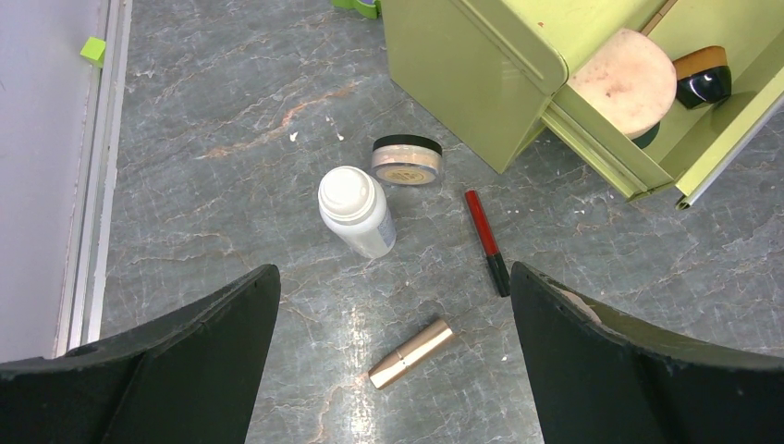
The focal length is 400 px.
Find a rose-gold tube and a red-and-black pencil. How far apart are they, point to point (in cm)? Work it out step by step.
Rose-gold tube: pixel (431, 338), depth ≈ 33.7 cm
Red-and-black pencil: pixel (499, 273), depth ≈ 35.2 cm
Gap across the image ≈ 8.1 cm
Depth gap = 35.2 - 33.7 = 1.5 cm
Distance = √(gap across the image² + depth gap²) = √(8.1² + 1.5²) = 8.2 cm
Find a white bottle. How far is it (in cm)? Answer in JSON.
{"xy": [352, 199], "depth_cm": 22.9}
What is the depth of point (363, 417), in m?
0.343
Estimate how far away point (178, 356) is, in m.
0.079
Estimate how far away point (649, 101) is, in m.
0.284
